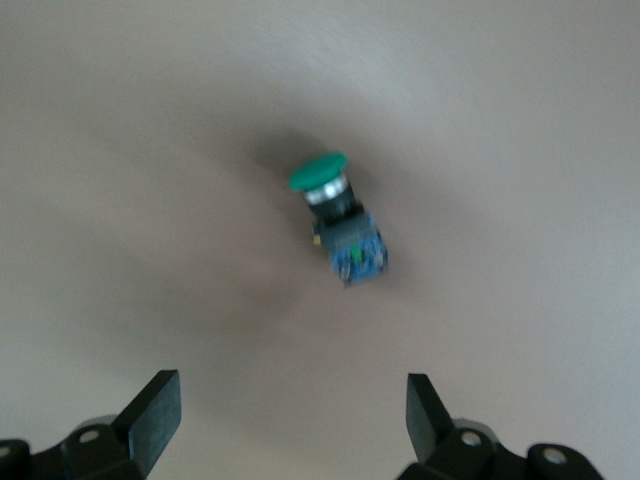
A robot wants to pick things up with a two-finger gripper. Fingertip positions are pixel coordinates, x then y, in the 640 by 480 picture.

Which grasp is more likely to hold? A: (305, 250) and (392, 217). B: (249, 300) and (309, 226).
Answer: A

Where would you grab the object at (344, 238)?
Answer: [[301, 237], [376, 193]]

